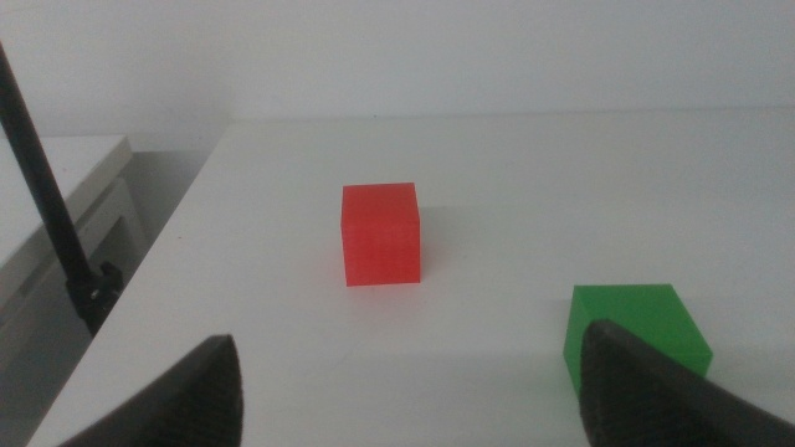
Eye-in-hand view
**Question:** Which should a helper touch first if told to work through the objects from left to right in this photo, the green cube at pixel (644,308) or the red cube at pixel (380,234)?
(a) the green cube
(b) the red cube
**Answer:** (b) the red cube

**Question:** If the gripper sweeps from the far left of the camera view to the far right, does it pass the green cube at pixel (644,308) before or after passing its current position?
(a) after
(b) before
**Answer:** (a) after

